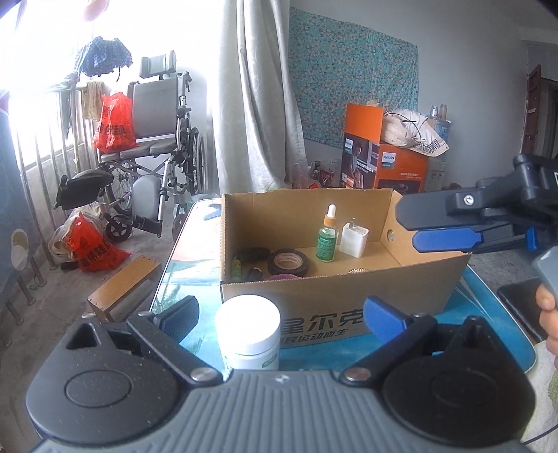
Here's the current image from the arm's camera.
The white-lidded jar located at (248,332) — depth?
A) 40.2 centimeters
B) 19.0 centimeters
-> B)
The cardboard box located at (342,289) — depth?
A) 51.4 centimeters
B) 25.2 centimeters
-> B)
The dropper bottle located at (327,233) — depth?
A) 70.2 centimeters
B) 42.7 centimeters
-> B)
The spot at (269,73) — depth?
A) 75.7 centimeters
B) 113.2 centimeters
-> B)
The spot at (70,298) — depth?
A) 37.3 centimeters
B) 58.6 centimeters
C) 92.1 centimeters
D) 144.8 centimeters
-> C)
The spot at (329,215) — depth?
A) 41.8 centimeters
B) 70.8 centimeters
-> A)
